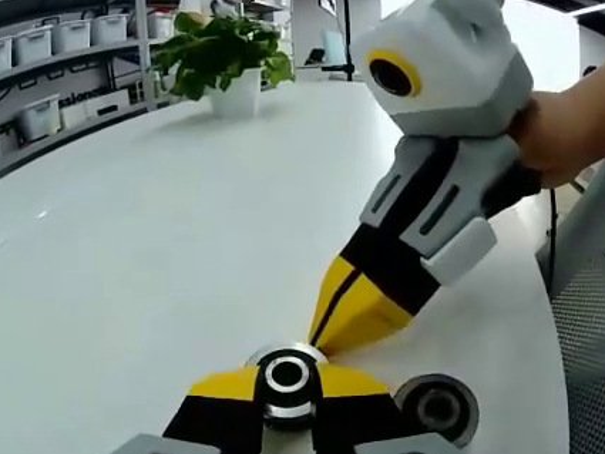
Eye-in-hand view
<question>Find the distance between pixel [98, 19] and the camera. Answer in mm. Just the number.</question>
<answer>1373</answer>
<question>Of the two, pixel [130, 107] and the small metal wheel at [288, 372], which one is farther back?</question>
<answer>pixel [130, 107]</answer>
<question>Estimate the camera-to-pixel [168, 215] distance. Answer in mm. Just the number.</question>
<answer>290</answer>
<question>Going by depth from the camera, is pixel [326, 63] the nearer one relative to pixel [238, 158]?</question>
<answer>no</answer>
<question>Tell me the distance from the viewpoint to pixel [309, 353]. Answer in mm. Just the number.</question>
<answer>131</answer>
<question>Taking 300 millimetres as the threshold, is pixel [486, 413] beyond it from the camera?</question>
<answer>no</answer>
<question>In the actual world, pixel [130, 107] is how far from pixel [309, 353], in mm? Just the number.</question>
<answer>2402</answer>
